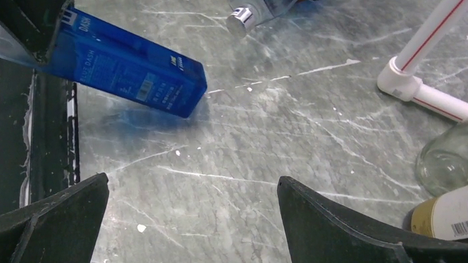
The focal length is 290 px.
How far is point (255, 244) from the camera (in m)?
0.339
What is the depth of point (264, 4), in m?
0.389
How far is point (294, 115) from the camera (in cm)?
40.7
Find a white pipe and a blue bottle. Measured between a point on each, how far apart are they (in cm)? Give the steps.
White pipe: pixel (459, 0), depth: about 27.7 cm
Blue bottle: pixel (107, 58), depth: about 31.3 cm
Difference across the image: about 35.1 cm
Depth difference = 31.3 - 27.7 = 3.6 cm
Total distance = sqrt(difference across the image^2 + depth difference^2) = sqrt(35.1^2 + 3.6^2) = 35.3 cm
